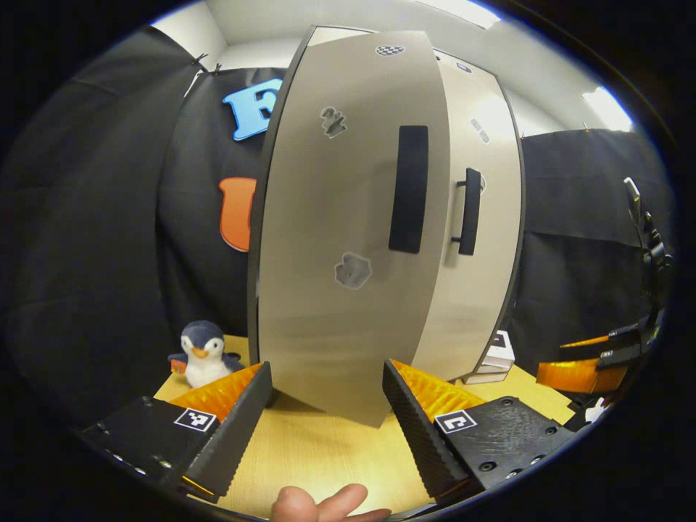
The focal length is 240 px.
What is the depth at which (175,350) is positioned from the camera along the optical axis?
726 millimetres

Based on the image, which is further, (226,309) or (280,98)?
(226,309)

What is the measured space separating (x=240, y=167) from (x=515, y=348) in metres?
1.73

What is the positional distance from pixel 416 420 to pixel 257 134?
101.8 cm

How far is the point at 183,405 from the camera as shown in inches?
2.61

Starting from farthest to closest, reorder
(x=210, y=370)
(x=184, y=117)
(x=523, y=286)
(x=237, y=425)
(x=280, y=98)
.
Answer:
(x=523, y=286)
(x=184, y=117)
(x=210, y=370)
(x=280, y=98)
(x=237, y=425)

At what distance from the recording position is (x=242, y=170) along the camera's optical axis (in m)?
0.76

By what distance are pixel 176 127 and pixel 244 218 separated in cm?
53.9

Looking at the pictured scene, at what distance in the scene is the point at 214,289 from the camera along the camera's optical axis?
0.80 metres

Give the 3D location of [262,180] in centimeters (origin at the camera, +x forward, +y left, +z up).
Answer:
(31.2, 12.7, 13.9)

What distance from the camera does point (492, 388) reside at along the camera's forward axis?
527mm

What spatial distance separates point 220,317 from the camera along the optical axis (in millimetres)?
830

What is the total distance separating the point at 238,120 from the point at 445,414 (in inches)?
41.88

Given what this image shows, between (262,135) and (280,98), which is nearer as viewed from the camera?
(280,98)

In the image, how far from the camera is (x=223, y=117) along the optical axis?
0.67 m

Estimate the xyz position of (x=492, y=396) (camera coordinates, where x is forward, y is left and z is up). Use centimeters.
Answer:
(48.0, -44.4, -45.8)

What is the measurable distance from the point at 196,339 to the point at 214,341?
42mm

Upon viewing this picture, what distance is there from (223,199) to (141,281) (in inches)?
18.38

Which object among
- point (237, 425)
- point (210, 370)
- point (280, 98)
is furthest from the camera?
point (210, 370)

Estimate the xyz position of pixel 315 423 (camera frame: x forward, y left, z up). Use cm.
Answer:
(40.5, 7.1, -42.3)

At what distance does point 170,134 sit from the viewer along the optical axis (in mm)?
544

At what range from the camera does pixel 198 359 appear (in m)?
0.41
